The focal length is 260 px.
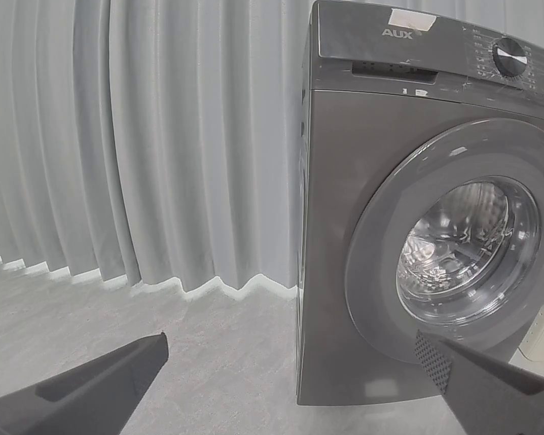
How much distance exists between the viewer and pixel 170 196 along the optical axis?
2.982ft

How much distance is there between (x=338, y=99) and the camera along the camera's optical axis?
0.323m

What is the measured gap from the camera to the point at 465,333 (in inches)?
17.01

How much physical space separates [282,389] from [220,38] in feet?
3.440

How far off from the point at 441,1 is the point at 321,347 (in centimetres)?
112.1

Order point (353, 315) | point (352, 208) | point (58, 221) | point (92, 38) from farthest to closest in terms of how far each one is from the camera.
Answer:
point (58, 221)
point (92, 38)
point (353, 315)
point (352, 208)

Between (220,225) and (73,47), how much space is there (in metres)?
0.864

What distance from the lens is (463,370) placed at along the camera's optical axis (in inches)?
2.57

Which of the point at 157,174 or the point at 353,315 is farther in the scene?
the point at 157,174

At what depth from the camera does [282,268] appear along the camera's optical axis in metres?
1.021

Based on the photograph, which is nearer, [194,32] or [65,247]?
[194,32]

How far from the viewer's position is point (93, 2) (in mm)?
645

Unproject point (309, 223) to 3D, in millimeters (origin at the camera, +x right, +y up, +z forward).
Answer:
(56, -10, 400)

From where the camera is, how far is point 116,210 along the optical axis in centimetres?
91.0

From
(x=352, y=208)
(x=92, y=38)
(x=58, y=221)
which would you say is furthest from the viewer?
(x=58, y=221)

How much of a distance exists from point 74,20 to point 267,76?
0.748 meters

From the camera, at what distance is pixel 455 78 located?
0.288 m

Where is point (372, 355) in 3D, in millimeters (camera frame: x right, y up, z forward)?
(207, -290, 495)

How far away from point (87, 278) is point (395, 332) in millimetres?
1295

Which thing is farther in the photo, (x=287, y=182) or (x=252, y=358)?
(x=287, y=182)

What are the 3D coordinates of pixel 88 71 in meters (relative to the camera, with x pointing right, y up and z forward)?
(-0.660, 0.511, 0.751)

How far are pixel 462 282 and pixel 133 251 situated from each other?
1.113m

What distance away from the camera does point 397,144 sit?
13.31 inches
